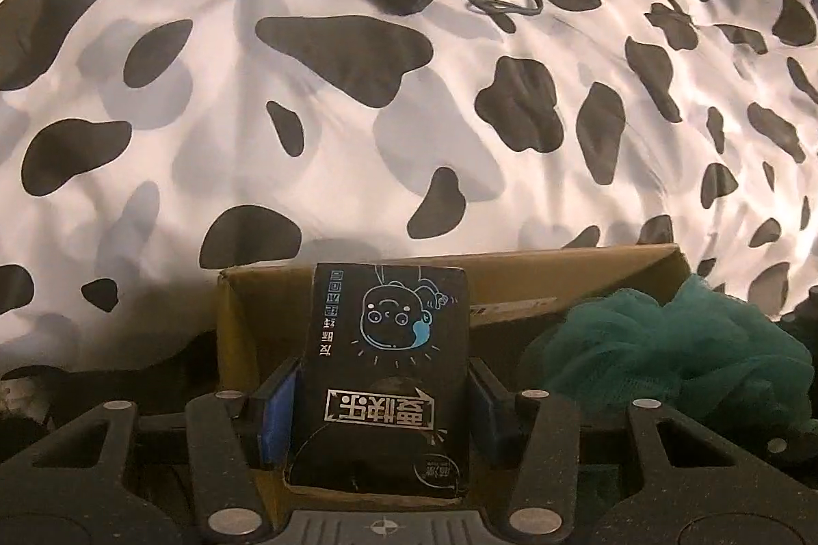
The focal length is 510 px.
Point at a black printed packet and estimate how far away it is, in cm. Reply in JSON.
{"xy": [388, 346], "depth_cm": 14.1}
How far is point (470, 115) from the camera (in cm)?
29.1
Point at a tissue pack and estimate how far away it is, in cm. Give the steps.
Pixel: (388, 380)
Edges: (301, 374), (466, 383)
Apparent span = sqrt((466 - 301)**2 + (383 - 374)**2) = 165 px
True span ~ 4.5 cm
Depth = focal length * true span / apparent span = 510 * 4.5 / 165 = 13.9 cm
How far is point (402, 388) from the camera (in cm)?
13.5
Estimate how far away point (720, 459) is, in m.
0.07
